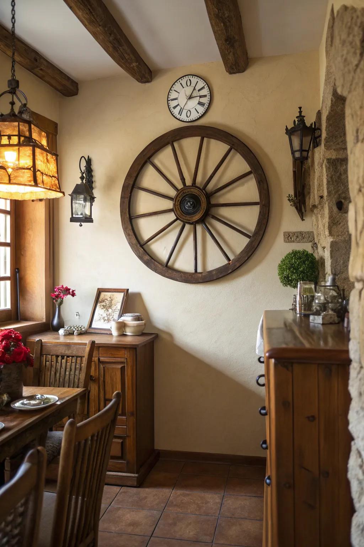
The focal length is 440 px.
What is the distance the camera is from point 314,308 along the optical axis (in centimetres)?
211

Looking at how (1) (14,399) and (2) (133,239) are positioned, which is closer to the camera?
(1) (14,399)

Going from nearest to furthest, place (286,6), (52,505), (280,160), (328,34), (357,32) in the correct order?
(357,32) < (52,505) < (328,34) < (286,6) < (280,160)

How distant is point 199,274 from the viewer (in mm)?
3234

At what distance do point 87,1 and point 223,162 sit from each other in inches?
53.1

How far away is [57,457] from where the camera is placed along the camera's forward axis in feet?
8.29

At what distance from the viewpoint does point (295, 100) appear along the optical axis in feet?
10.2

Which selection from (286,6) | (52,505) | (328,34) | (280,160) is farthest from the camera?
(280,160)

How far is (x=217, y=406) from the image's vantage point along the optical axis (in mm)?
3240

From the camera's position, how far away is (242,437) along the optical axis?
126 inches

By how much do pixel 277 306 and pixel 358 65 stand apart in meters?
2.11

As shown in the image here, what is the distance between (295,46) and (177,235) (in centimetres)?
154

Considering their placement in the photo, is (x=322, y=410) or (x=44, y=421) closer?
(x=322, y=410)

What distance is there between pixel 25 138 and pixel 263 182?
5.76 ft

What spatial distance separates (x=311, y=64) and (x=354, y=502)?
2.83 m

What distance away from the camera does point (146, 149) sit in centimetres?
335

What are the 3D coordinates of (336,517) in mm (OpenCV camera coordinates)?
(473, 744, 1334)

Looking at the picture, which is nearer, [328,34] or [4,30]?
[328,34]

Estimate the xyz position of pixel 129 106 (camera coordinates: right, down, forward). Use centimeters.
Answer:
(-41, -131, 344)

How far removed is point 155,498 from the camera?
2742 millimetres

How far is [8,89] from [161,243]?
152cm

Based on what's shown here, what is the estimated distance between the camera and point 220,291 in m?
3.23

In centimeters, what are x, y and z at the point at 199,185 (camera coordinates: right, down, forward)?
(13, -66, 328)
